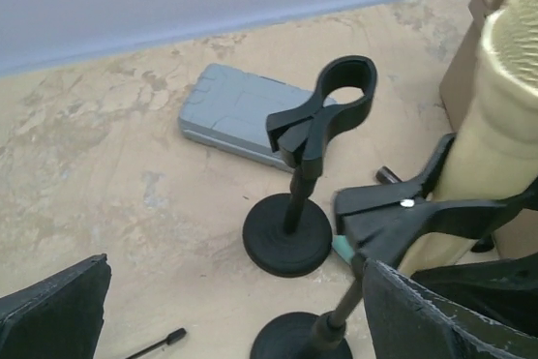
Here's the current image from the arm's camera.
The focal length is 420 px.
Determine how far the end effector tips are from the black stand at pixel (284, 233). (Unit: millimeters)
355
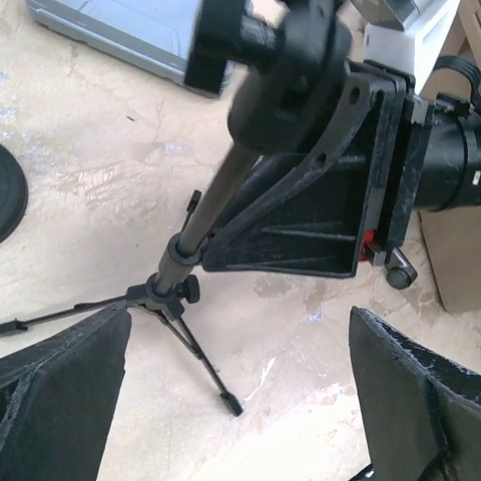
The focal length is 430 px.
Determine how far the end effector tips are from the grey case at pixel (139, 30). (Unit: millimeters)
346
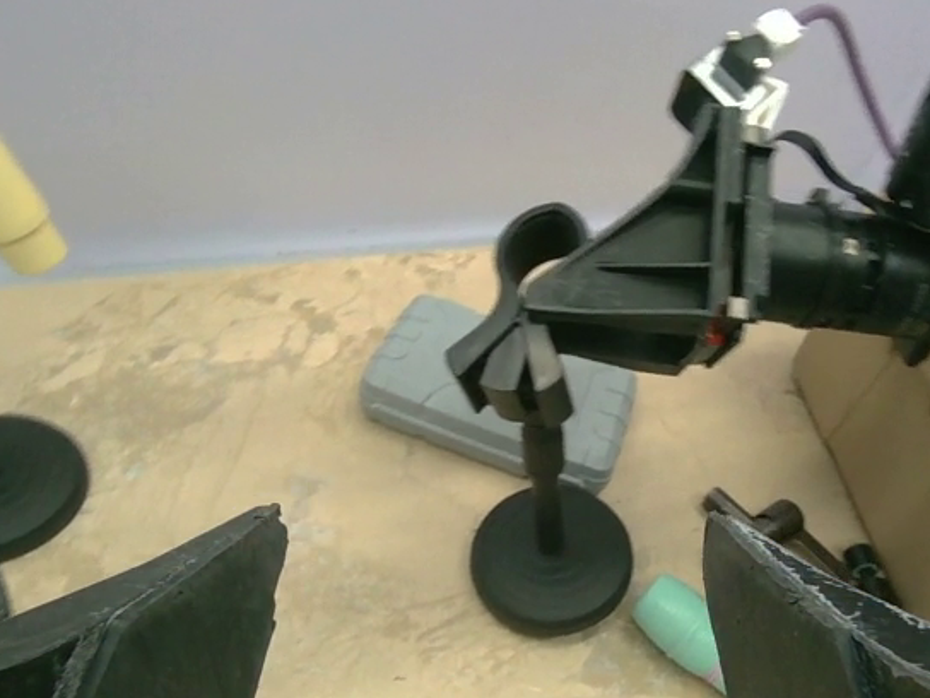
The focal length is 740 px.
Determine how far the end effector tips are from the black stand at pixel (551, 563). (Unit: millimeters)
342
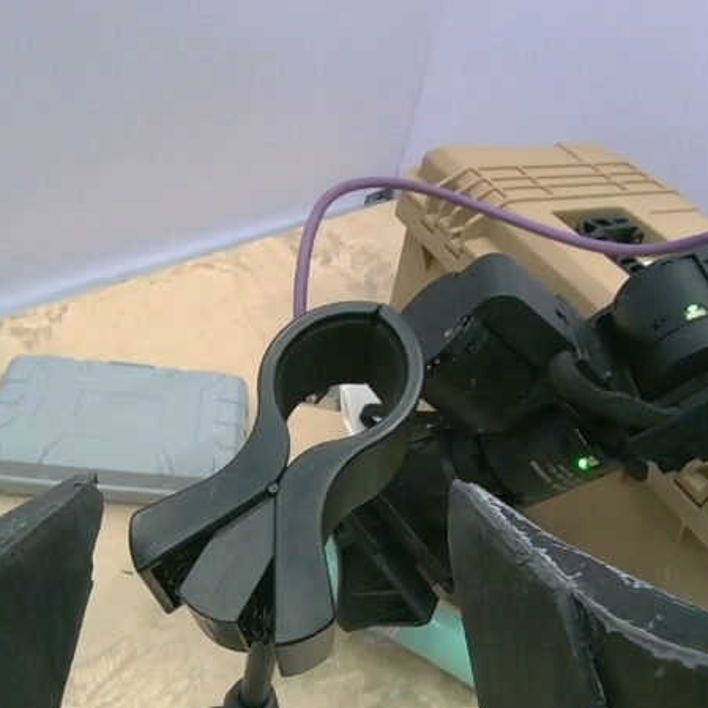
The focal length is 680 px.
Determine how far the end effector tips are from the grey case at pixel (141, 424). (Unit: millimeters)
388
